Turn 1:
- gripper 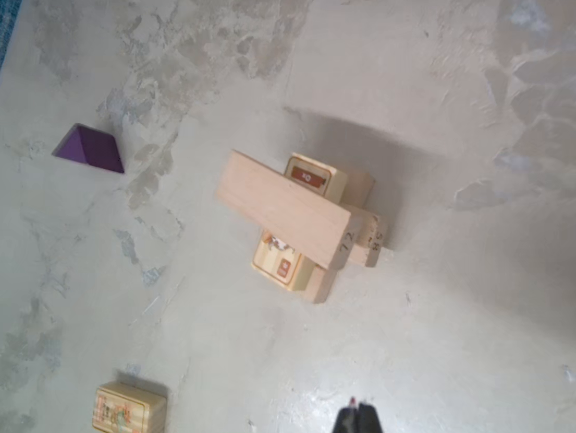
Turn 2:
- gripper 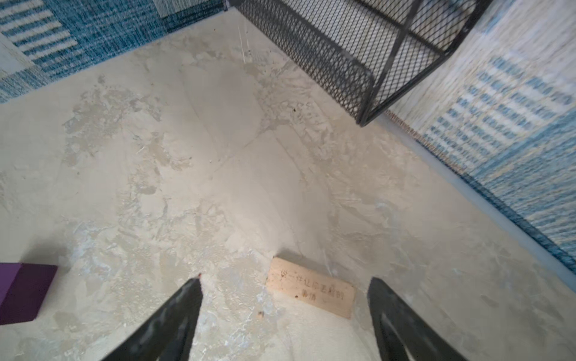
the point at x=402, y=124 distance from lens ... 276 mm
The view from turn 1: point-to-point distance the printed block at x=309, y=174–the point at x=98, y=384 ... 262 mm
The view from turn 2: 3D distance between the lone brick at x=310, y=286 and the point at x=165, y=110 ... 270 mm
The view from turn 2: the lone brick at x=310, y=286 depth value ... 174 mm
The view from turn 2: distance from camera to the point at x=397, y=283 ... 188 mm
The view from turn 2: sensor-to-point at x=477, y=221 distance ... 214 mm
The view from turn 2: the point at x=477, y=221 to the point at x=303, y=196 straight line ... 184 mm
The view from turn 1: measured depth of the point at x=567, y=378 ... 133 mm
